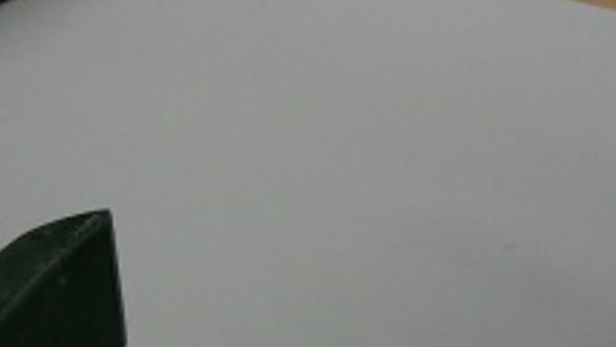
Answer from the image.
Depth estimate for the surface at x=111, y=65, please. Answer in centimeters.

~39.8cm

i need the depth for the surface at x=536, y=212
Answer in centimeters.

~27.3cm

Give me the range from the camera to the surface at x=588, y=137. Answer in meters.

~0.306m

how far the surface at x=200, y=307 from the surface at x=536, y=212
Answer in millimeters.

~150mm

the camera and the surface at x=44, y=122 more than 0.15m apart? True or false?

True

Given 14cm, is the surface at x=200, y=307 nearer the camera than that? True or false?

False

